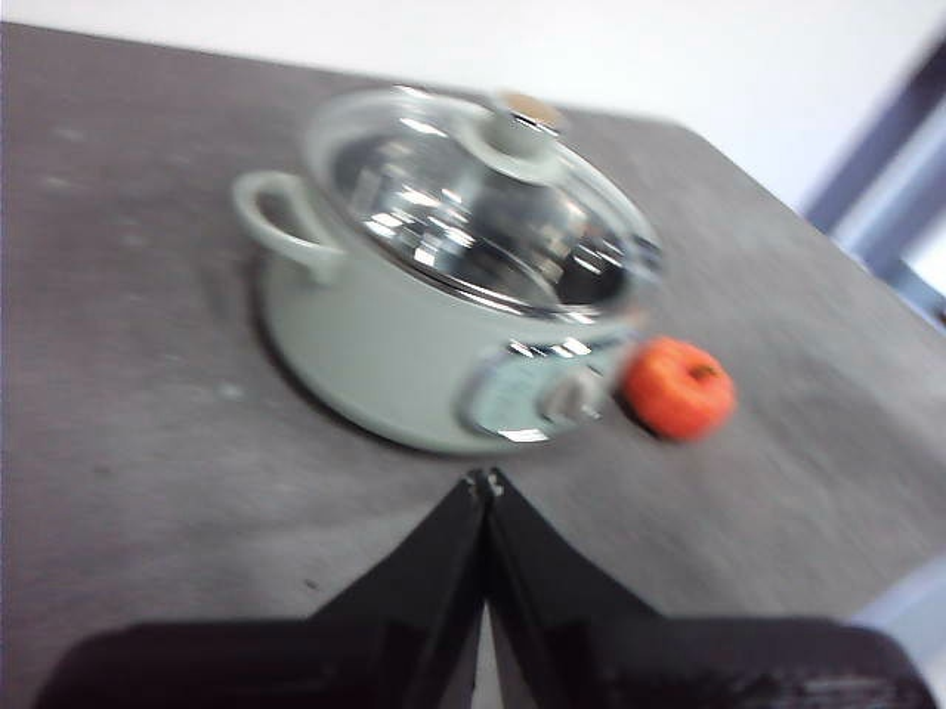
In a per-half count of items, which half's total, left or right, does the pumpkin not add to? Format: JSON
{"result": "left"}
Is nudging the pumpkin to the right in the camera frame the way to close the gap between it and the gripper? Format: JSON
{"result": "no"}
